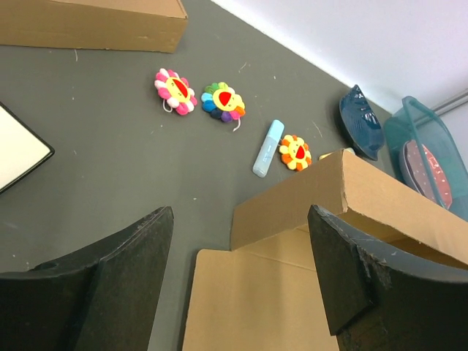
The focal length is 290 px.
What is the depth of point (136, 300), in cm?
9.9
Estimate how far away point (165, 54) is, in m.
0.429
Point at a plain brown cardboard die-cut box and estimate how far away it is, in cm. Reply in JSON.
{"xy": [115, 25], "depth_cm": 34.6}
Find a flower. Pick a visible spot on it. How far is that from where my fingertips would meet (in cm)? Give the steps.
Where the fingertips would meet: pixel (239, 212), depth ≈ 14.9 cm
Flower: pixel (174, 89), depth ≈ 38.3 cm
Forward = object depth - fingertip depth = 38.3 - 14.9 = 23.4 cm
Right of the fingertips ≈ -8.6 cm
Down from the fingertips ≈ -13.5 cm
Total distance = √(forward² + right² + down²) = √(23.4² + (-8.6)² + (-13.5)²) = 28.4 cm
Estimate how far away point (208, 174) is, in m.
0.389
